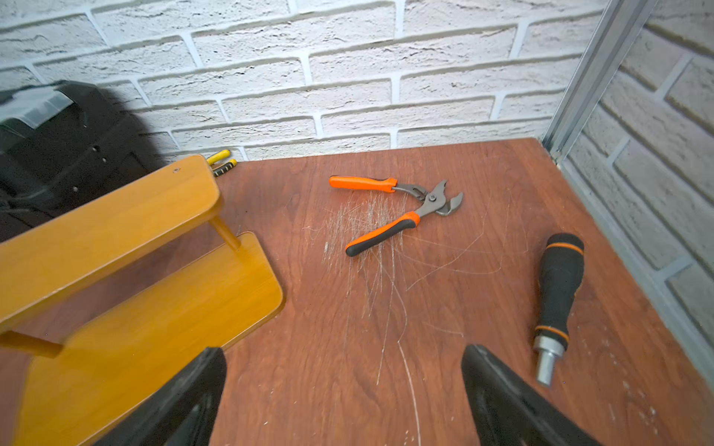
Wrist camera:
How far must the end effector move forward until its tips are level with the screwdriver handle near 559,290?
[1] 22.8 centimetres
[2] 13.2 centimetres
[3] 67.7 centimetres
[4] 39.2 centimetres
2
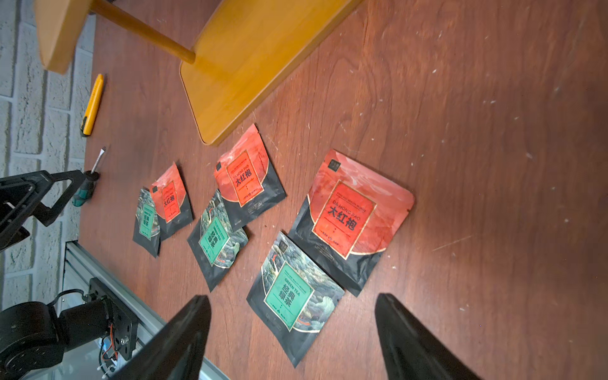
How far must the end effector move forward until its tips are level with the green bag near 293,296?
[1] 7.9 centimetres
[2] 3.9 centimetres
1
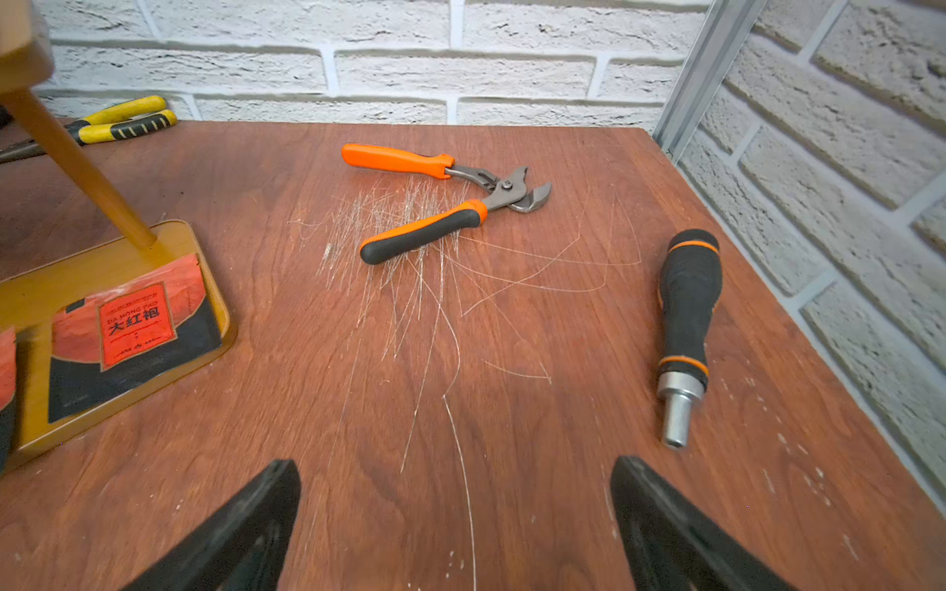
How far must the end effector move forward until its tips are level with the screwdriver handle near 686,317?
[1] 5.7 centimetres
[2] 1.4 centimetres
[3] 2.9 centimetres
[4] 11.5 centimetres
4
